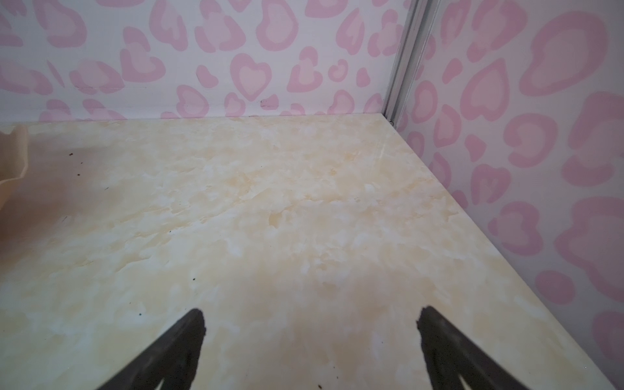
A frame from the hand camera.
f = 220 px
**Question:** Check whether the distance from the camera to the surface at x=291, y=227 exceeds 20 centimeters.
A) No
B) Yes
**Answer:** B

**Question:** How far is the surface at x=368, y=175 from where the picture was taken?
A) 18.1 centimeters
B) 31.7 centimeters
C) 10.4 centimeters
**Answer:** B

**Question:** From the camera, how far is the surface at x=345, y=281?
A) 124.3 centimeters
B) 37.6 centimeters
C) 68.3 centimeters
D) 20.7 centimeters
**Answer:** D

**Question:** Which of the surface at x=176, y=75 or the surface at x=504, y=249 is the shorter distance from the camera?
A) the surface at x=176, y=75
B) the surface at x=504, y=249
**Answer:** B

